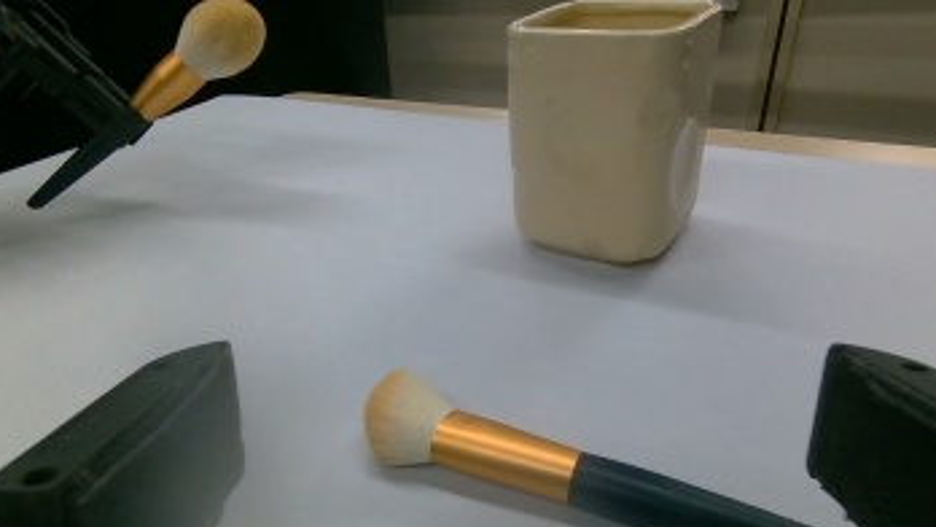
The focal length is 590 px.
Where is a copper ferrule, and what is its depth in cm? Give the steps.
Location: (485, 450)
Edge pixels: (433, 433), (572, 475)
Size in the image = √((572 - 433)² + (475 - 433)²) = 145 px
Physical size ≈ 4.6 cm
Depth = focal length · physical size / size in the image = 590 · 4.6 / 145 = 18.7 cm
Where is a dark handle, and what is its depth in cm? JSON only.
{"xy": [619, 490], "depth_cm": 17.0}
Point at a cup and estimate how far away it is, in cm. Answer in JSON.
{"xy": [611, 60], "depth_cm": 23.5}
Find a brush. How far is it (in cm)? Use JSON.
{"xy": [420, 434], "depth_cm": 19.1}
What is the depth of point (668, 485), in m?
0.169
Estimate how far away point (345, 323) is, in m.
0.273
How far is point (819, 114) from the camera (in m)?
1.318
